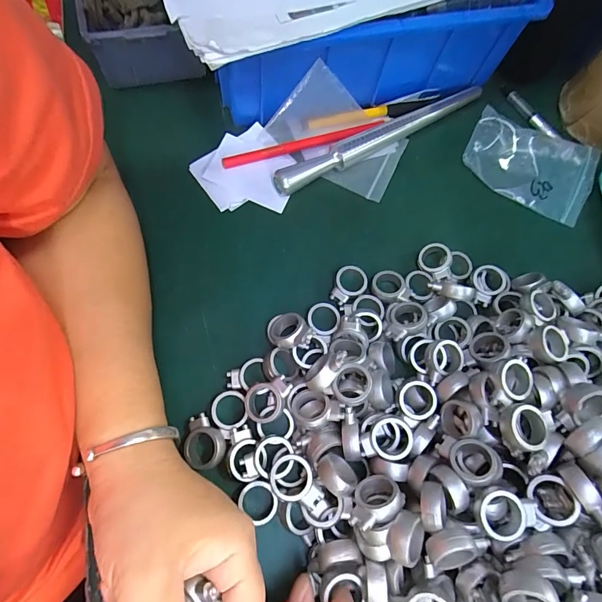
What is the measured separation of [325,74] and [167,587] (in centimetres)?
34.7

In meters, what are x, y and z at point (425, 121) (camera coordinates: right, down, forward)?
(0.118, -0.170, 0.352)

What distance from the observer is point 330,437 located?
0.236 metres

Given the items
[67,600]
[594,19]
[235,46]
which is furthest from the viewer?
[594,19]

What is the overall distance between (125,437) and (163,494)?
0.117 feet

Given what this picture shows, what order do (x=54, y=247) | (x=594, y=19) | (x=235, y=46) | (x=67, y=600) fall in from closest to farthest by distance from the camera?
1. (x=54, y=247)
2. (x=235, y=46)
3. (x=67, y=600)
4. (x=594, y=19)

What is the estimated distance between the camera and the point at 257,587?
175mm

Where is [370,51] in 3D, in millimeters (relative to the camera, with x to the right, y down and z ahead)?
(56, -201, 300)

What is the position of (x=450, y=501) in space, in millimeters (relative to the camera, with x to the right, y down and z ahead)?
(87, 116, 216)

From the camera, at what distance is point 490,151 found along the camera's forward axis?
0.354m

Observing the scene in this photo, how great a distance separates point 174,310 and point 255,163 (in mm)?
147

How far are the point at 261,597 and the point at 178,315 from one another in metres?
0.180

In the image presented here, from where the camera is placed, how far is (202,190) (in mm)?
319

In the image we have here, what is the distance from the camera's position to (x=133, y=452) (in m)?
0.185

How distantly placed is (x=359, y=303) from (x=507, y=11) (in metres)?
0.267

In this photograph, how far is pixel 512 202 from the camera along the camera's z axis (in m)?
0.345

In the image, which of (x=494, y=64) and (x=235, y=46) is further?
(x=494, y=64)

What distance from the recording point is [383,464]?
236 mm

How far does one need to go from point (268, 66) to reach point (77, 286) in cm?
21.1

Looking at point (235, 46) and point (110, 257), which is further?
point (235, 46)

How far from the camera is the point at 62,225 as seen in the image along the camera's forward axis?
213mm

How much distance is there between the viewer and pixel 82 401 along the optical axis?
7.50 inches

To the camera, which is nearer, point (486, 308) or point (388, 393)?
point (388, 393)
